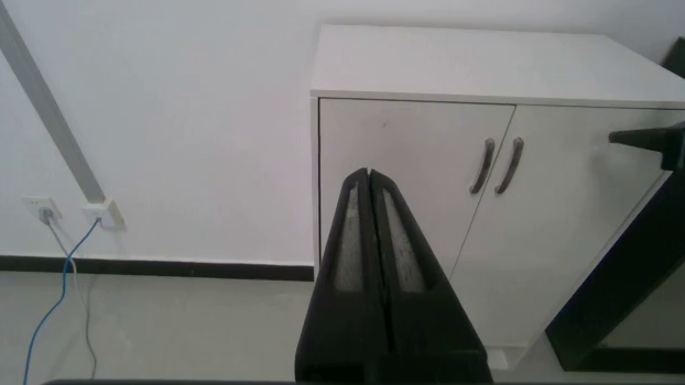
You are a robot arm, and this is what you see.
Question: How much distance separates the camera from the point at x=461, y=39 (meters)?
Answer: 0.634

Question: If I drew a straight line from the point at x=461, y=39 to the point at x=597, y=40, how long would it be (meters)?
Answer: 0.261

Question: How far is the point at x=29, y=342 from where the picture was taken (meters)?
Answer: 1.019

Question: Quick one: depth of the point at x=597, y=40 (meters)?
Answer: 0.669

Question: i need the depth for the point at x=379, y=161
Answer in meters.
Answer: 0.524

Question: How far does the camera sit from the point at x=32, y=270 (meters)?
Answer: 1.158

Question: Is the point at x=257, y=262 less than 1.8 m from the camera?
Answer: yes

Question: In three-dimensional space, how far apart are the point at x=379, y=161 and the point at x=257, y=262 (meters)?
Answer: 0.740

